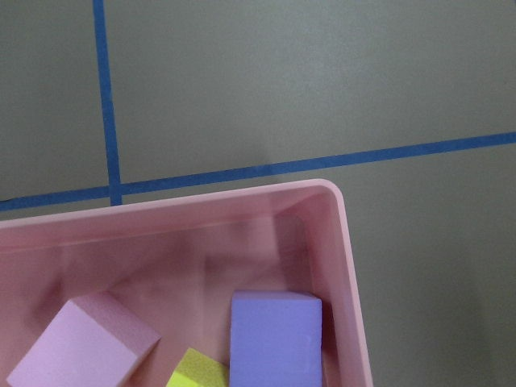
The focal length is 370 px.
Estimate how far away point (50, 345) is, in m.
0.248
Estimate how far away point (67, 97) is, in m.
0.338
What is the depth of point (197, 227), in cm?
31.8
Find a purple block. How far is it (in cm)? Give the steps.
Pixel: (276, 326)
Edges: (230, 339), (320, 339)
Size in the image = 320 - 230 = 90 px
Actual size: about 5.8 cm
Distance from the camera = focal length * actual size / size in the image = 370 * 5.8 / 90 = 23.8 cm
